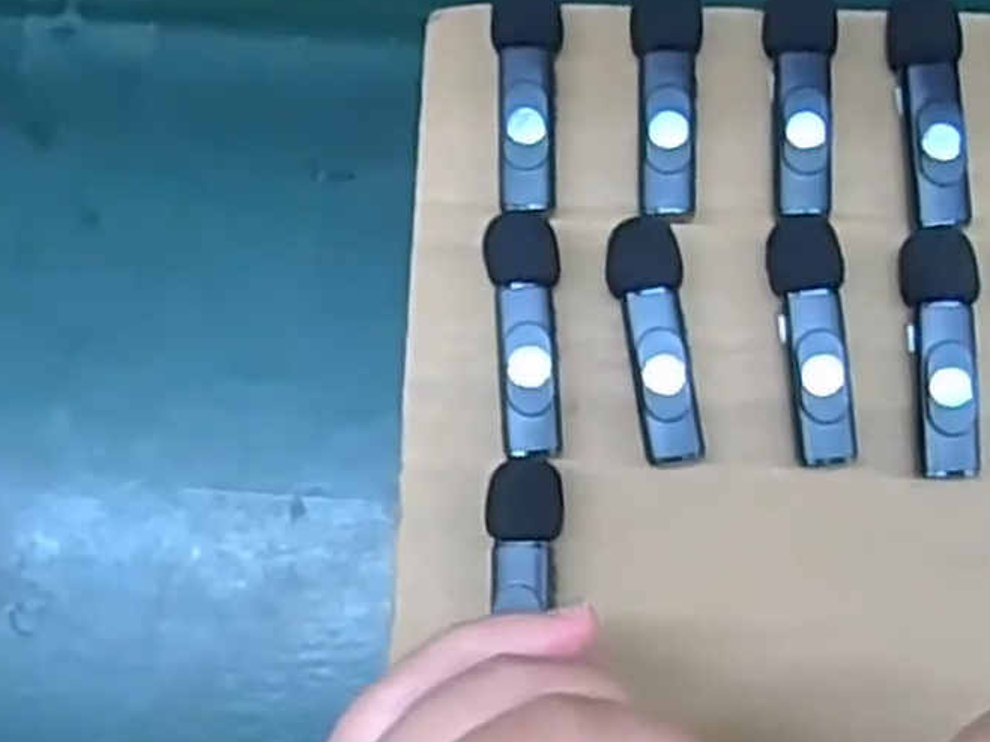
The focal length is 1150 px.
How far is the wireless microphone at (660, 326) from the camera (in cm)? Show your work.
Opposite edges: (638, 217), (667, 465)
Real size across the view: about 6.6 cm
Apparent size = sqrt((667 - 638)^2 + (465 - 217)^2) = 250 px
Depth = focal length * real size / apparent size = 1150 * 6.6 / 250 = 30.4 cm
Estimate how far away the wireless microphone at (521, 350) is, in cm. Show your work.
Opposite edges: (521, 212), (524, 458)
Real size across the view: about 6.5 cm
Apparent size = sqrt((524 - 521)^2 + (458 - 212)^2) = 246 px
Depth = focal length * real size / apparent size = 1150 * 6.5 / 246 = 30.4 cm
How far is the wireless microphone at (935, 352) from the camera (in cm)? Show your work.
Opposite edges: (939, 226), (942, 479)
Real size across the view: about 6.6 cm
Apparent size = sqrt((942 - 939)^2 + (479 - 226)^2) = 253 px
Depth = focal length * real size / apparent size = 1150 * 6.6 / 253 = 30.0 cm
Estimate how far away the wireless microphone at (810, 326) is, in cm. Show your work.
Opposite edges: (801, 217), (820, 469)
Real size across the view: about 6.6 cm
Apparent size = sqrt((820 - 801)^2 + (469 - 217)^2) = 253 px
Depth = focal length * real size / apparent size = 1150 * 6.6 / 253 = 30.0 cm
